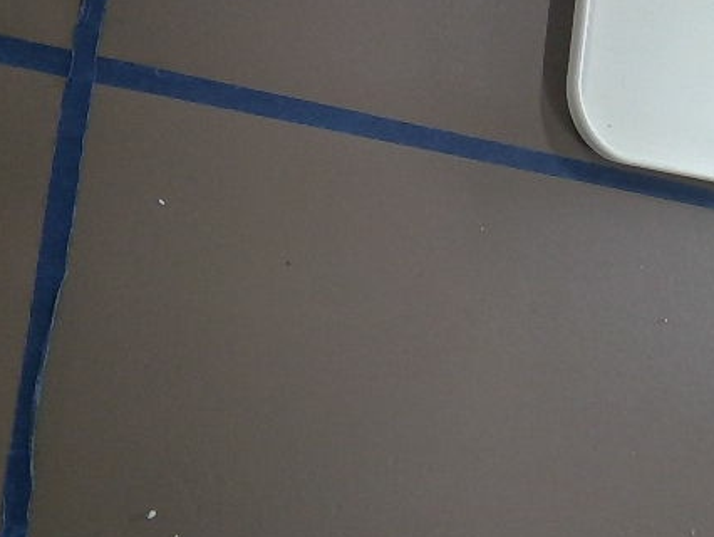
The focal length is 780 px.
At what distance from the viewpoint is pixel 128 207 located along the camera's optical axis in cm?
28.6

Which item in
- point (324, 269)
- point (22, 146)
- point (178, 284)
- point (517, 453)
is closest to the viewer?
point (22, 146)

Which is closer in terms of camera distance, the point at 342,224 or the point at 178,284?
the point at 178,284

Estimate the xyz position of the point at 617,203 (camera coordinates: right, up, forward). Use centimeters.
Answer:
(12.4, 3.1, 36.5)

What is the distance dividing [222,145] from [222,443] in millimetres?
114

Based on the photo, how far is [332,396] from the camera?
317mm

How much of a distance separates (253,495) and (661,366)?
8.08 inches

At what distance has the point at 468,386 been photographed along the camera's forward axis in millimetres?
339

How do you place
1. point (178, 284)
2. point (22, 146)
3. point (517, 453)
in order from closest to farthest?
1. point (22, 146)
2. point (178, 284)
3. point (517, 453)

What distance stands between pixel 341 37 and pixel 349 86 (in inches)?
0.77

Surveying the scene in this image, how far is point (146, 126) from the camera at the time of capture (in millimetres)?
287

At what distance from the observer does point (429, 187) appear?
0.329 m

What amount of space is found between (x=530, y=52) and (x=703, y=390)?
19.0cm

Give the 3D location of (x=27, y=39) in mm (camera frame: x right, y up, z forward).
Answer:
(-114, 79, 271)

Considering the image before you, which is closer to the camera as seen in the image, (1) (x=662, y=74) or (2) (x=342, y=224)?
(2) (x=342, y=224)

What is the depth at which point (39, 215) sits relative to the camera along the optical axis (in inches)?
10.84

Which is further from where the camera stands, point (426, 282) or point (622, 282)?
point (622, 282)

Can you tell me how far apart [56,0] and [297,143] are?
9.9cm

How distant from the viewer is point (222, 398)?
0.301 m

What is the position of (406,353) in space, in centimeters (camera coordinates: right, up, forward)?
(2.1, -3.5, 32.8)

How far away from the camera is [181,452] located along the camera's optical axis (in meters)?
0.296

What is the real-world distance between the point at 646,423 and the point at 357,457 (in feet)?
0.491

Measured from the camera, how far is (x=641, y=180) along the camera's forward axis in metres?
0.369
